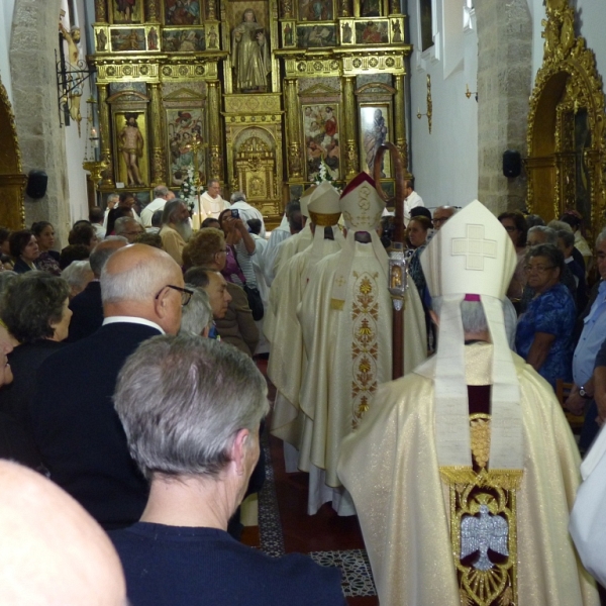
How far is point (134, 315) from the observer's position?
281cm

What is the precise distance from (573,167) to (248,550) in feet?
29.3

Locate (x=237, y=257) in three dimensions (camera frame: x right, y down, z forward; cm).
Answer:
(-65, -46, 909)

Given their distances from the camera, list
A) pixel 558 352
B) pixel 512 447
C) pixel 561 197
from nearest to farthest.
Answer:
1. pixel 512 447
2. pixel 558 352
3. pixel 561 197

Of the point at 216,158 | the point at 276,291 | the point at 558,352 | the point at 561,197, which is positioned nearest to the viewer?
the point at 558,352

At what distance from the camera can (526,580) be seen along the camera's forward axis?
298 centimetres

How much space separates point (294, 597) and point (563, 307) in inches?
156

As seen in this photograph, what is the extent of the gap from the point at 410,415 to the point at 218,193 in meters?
13.5

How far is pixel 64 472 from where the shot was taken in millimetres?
2582

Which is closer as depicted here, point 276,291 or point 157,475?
point 157,475

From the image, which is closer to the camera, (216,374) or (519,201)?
(216,374)

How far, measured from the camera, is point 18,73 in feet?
33.6

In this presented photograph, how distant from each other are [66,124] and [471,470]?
12.2 m

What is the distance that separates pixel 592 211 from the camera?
29.3 ft

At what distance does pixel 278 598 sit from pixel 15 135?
8808 mm

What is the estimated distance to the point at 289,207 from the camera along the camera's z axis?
9.39 metres

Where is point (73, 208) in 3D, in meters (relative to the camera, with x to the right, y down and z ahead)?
(-3.75, -1.54, 14.80)

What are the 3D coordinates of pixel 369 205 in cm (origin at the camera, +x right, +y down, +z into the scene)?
(38, -57, 527)

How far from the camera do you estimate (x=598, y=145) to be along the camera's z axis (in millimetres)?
8625

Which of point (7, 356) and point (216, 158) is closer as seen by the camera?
point (7, 356)

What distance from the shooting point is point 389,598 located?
3025 millimetres

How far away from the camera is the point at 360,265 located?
537 centimetres

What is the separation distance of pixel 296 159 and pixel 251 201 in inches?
52.6
